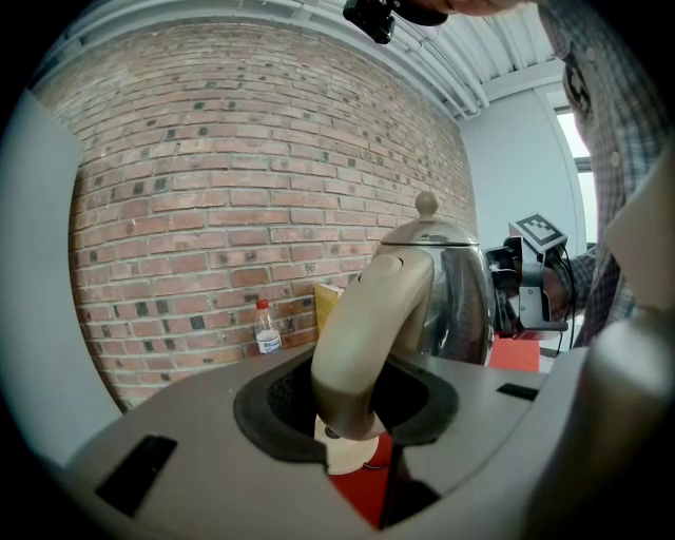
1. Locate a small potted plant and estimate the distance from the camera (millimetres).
Not in frame.
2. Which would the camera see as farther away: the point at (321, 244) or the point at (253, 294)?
The point at (321, 244).
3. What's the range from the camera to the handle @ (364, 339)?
Approx. 66 mm.
